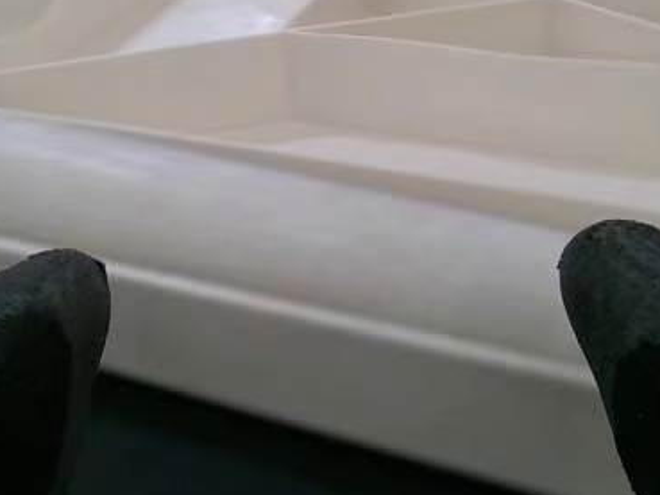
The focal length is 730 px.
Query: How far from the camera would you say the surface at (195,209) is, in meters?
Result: Close to 0.152 m.
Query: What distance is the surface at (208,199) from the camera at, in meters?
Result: It's 0.153 m away.
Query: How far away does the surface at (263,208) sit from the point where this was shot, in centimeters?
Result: Depth: 15.0 cm.
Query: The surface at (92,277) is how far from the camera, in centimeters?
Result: I'd say 9.5 cm.
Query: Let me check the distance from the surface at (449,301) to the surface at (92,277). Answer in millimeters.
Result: Estimated: 66 mm.
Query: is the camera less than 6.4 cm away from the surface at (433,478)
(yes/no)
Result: no
